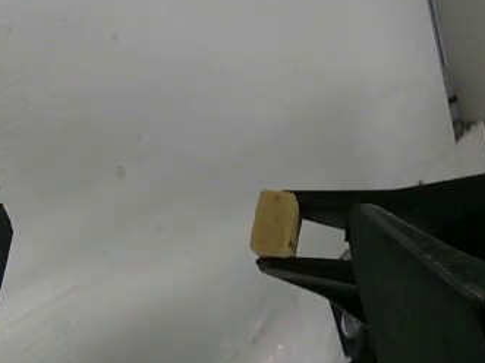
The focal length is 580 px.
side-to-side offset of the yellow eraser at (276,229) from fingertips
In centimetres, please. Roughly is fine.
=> That's 3 cm to the right.
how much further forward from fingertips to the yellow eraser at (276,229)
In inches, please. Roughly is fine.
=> 1 in along the approach axis.
